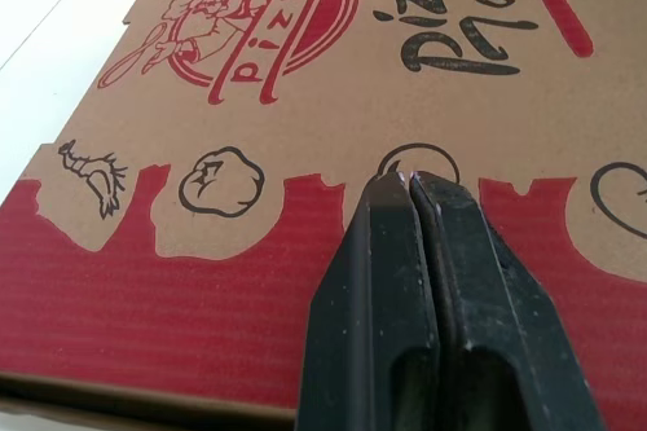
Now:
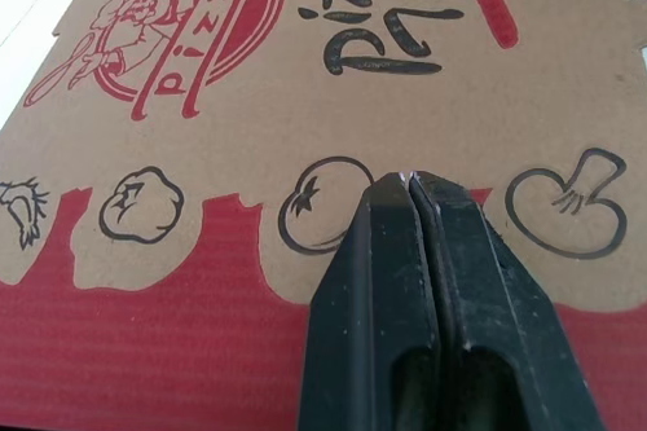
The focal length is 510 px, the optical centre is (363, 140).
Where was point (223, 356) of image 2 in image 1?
hidden
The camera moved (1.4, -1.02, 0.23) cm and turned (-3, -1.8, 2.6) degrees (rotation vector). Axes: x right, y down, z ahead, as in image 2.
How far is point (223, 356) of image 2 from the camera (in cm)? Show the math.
Same point in image 1: hidden, so can't triangulate
Estimated depth ≈ 9.4 cm
